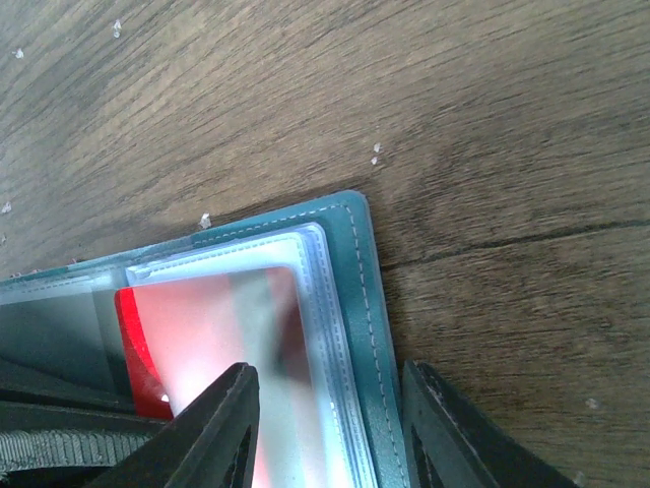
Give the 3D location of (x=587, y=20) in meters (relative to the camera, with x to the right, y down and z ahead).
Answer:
(0.052, -0.044, 0.077)

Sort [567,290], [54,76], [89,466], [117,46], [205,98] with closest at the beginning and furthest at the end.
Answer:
1. [567,290]
2. [89,466]
3. [205,98]
4. [117,46]
5. [54,76]

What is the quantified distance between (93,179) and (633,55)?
176 mm

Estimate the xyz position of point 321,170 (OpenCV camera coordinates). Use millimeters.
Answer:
(0, -20, 108)

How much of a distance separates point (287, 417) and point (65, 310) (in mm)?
78

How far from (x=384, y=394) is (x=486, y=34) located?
0.085m

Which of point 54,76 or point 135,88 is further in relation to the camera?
point 54,76

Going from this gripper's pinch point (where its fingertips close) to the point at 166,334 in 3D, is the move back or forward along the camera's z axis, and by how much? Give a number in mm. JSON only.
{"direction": "forward", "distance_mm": 18}

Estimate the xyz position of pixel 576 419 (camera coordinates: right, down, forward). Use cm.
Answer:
(5.2, 3.6, 8.1)

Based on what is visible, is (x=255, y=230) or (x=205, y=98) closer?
(x=255, y=230)

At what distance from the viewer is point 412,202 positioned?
9.6cm

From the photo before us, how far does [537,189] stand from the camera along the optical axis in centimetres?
8.2

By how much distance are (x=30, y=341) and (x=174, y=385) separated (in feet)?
0.176

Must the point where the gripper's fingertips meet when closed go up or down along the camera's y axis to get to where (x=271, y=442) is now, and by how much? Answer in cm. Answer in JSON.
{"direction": "down", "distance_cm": 1.9}

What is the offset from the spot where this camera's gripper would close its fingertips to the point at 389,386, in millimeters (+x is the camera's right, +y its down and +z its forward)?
(14, 0, -1)

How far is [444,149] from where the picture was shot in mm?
92

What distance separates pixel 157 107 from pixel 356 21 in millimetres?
78

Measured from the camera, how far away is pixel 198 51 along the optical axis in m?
0.129

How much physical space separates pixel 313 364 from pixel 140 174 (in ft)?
0.322

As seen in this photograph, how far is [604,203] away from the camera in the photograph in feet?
0.252

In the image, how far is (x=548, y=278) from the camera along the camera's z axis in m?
0.082

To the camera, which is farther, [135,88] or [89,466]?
[135,88]

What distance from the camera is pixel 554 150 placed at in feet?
0.265

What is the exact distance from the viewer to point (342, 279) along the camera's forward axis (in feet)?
0.316

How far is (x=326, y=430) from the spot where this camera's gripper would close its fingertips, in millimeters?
13

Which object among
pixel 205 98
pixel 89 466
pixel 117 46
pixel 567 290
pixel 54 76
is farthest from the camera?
pixel 54 76

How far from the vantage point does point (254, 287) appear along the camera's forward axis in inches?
4.06
